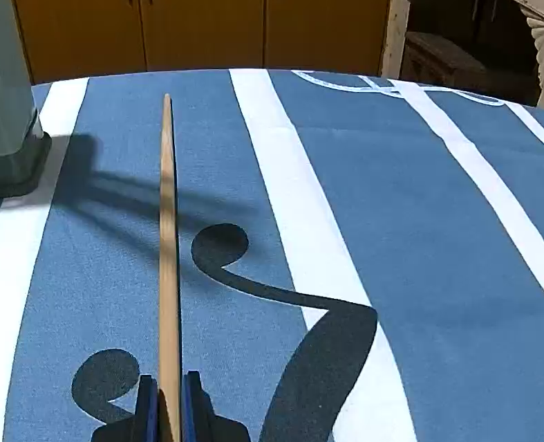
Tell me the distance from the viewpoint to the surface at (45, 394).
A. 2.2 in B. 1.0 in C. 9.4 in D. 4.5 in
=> D. 4.5 in
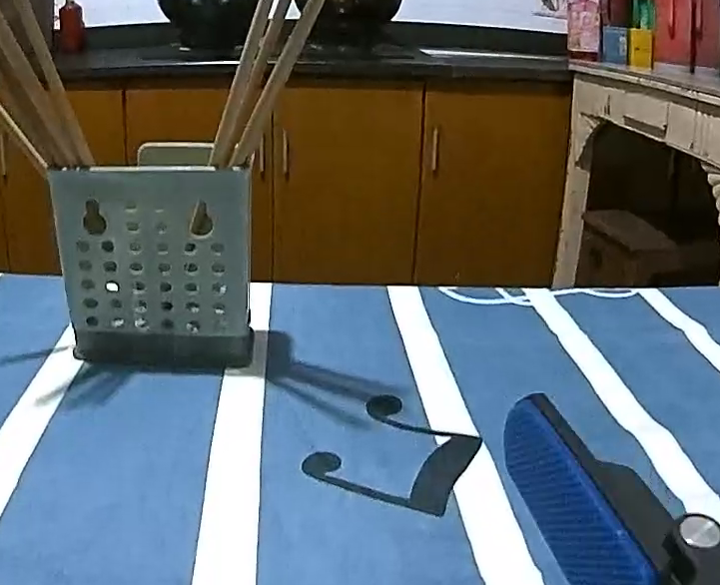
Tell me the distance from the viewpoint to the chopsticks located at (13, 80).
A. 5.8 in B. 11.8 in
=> B. 11.8 in
